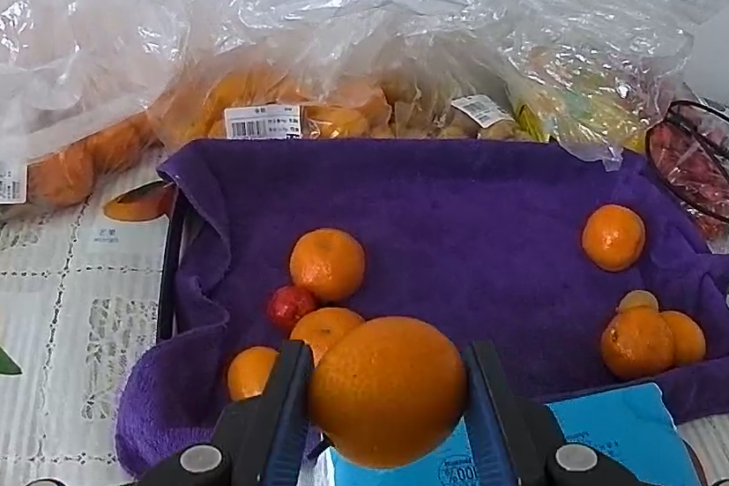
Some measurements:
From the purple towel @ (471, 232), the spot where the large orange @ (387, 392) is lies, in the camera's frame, 56mm to the left, 24mm down and 258mm back.
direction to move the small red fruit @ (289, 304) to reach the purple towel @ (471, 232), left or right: right
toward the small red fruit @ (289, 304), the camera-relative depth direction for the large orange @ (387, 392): farther
